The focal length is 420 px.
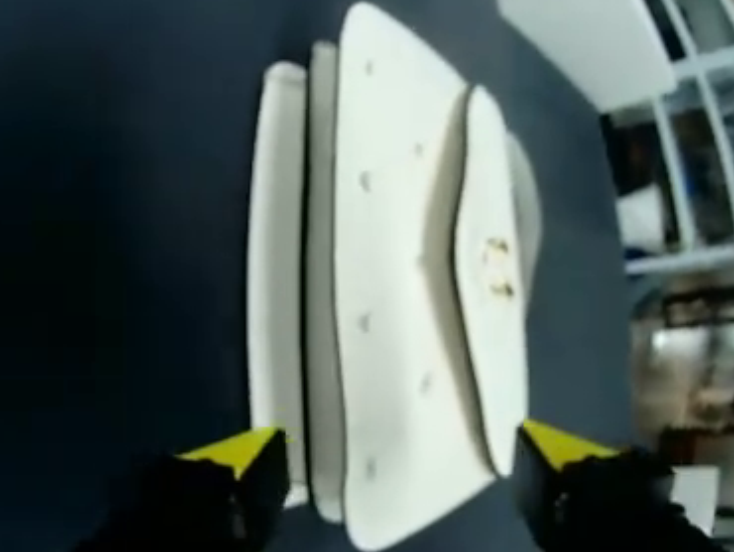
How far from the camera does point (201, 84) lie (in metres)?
0.16

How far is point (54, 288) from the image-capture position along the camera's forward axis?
4.64 inches

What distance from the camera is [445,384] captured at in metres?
0.16

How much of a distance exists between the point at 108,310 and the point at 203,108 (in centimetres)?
9.3

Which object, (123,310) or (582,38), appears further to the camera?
(582,38)

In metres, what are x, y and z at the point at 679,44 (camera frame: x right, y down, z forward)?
(2.158, -1.638, 2.023)

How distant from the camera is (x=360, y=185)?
139mm

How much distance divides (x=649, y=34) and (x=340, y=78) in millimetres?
479

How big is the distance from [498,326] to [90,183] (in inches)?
7.04

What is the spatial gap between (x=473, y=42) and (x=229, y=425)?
1.147ft

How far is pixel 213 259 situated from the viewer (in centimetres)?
16.1

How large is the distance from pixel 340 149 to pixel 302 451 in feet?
0.40

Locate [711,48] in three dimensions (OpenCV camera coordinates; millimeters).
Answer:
(2437, -1651, 1939)

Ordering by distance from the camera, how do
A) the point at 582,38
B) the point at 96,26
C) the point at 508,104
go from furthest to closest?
1. the point at 582,38
2. the point at 508,104
3. the point at 96,26

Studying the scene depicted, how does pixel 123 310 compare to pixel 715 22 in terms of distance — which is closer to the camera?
pixel 123 310

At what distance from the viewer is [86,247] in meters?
0.13

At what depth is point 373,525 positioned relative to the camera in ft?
0.40

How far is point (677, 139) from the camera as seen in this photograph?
220.8 cm

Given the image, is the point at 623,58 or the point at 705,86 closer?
the point at 623,58

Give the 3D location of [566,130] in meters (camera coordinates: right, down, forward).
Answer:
(0.239, -0.177, 0.449)

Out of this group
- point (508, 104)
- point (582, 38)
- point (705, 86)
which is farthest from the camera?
point (705, 86)

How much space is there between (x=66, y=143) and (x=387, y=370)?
0.14 metres

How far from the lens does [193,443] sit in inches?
5.65
